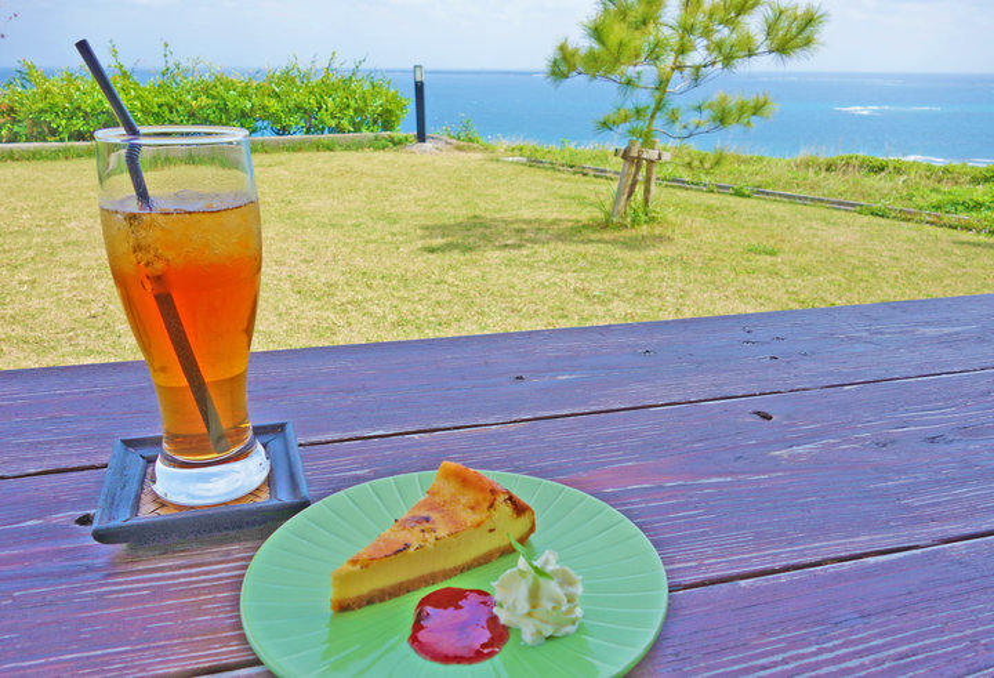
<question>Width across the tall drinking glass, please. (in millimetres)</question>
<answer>Around 61 millimeters</answer>
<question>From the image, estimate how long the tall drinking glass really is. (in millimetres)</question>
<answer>Around 169 millimeters</answer>
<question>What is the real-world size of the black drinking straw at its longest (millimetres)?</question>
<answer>Around 196 millimeters</answer>
